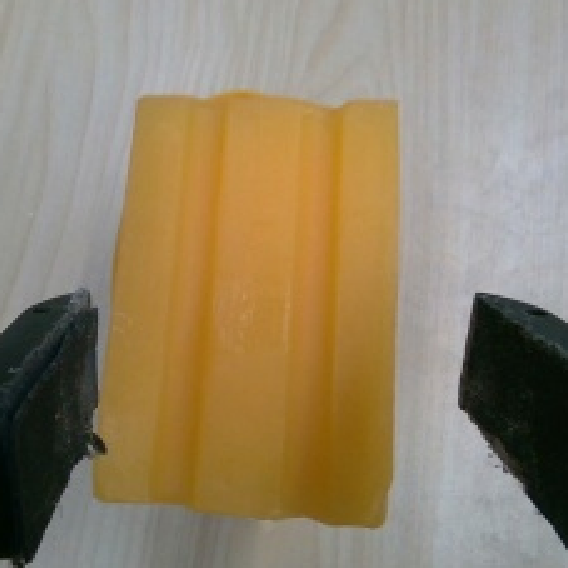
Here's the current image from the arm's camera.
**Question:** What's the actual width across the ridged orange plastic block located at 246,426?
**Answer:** Roughly 2.7 inches

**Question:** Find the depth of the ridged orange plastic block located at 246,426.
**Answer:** Roughly 5.0 inches

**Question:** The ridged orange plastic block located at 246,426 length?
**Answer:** Roughly 4.2 inches

